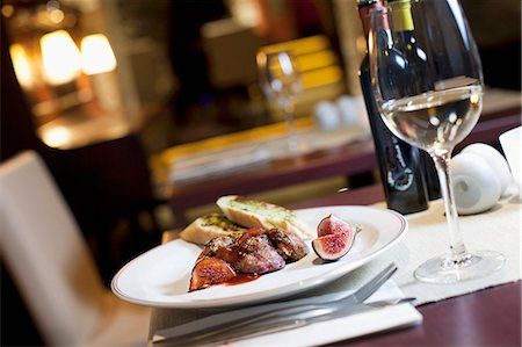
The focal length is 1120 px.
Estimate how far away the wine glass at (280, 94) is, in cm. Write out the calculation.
Edge pixels: (259, 52), (297, 152)
Physical size ≈ 25.0 cm
Size in pixels = √((297 − 259)² + (152 − 52)²) = 107 px
Distance from the camera = focal length × physical size / size in pixels = 1120 × 25.0 / 107 = 261.7 cm
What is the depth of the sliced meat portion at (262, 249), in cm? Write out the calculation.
Edge pixels: (234, 262), (285, 262)
Physical size ≈ 4.1 cm
Size in pixels = 285 − 234 = 51 px
Distance from the camera = focal length × physical size / size in pixels = 1120 × 4.1 / 51 = 90.0 cm
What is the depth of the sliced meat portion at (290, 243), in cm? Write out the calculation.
Edge pixels: (276, 227), (299, 260)
Physical size ≈ 3.3 cm
Size in pixels = √((299 − 276)² + (260 − 227)²) = 40 px
Distance from the camera = focal length × physical size / size in pixels = 1120 × 3.3 / 40 = 92.4 cm
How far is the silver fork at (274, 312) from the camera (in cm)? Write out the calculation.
Edge pixels: (151, 345), (393, 274)
Physical size ≈ 18.6 cm
Size in pixels = √((393 − 151)² + (345 − 274)²) = 252 px
Distance from the camera = focal length × physical size / size in pixels = 1120 × 18.6 / 252 = 82.7 cm
